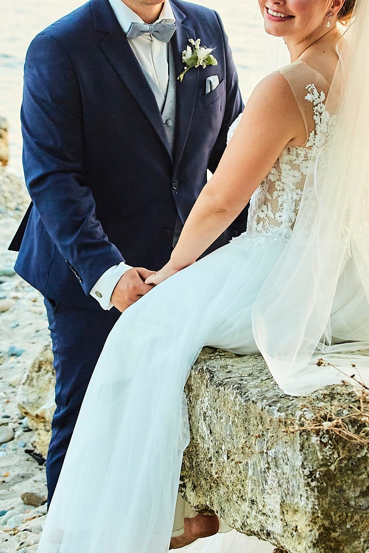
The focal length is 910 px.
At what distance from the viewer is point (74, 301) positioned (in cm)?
411

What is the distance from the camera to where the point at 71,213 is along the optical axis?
3830 millimetres

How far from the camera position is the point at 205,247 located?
360 centimetres

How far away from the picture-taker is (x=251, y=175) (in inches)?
133

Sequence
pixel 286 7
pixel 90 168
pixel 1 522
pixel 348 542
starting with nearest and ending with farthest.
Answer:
1. pixel 348 542
2. pixel 286 7
3. pixel 90 168
4. pixel 1 522

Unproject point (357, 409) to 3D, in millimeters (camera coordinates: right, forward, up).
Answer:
(498, 2638, -380)

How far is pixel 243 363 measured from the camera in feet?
10.4

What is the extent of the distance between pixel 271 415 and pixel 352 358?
18.3 inches

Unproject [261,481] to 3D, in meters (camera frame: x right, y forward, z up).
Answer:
(0.23, 2.80, -0.62)

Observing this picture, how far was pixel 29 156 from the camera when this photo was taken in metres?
3.98

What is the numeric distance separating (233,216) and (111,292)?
62 cm

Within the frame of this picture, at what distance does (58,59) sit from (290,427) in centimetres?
205

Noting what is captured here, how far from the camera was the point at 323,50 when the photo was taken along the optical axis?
348 cm

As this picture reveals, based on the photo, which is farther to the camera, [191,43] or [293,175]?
[191,43]

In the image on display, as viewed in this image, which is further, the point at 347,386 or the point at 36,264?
the point at 36,264

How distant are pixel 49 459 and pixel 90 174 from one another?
1.33 meters

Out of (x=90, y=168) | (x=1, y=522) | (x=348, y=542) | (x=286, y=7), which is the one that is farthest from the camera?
(x=1, y=522)

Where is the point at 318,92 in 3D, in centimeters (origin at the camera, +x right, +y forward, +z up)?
(50, 334, 69)

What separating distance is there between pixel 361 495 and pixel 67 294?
1904 mm

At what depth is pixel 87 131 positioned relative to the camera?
158 inches

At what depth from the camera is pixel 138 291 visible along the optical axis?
3640 mm

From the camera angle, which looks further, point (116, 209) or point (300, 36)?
point (116, 209)

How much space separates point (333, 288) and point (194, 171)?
3.96 feet
